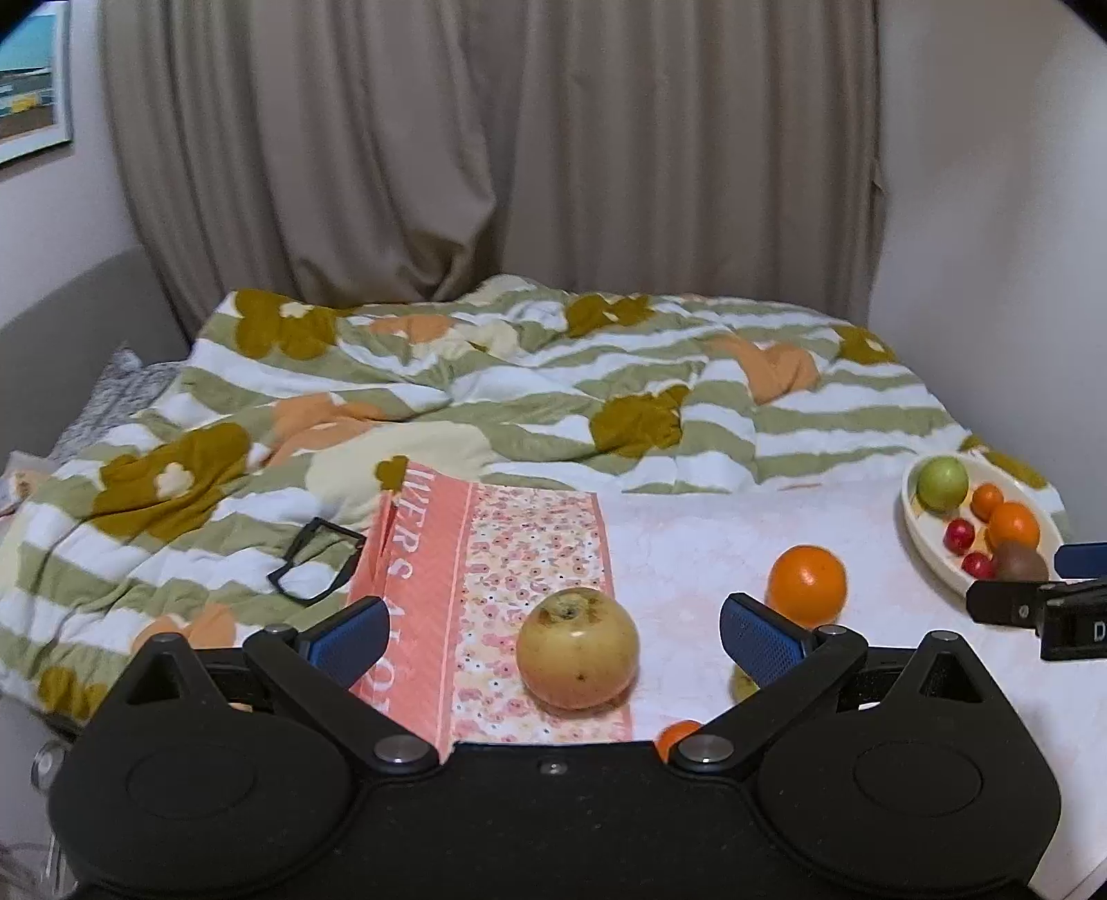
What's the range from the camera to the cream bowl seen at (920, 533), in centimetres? ~34.1 centimetres.
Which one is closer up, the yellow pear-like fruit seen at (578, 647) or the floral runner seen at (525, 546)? The yellow pear-like fruit.
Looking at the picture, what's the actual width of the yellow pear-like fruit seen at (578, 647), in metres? ~0.070 metres.
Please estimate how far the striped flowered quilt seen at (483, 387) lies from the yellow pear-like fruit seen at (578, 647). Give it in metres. ~0.714 metres.
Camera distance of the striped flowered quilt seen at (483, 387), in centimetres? ~91.6 centimetres.
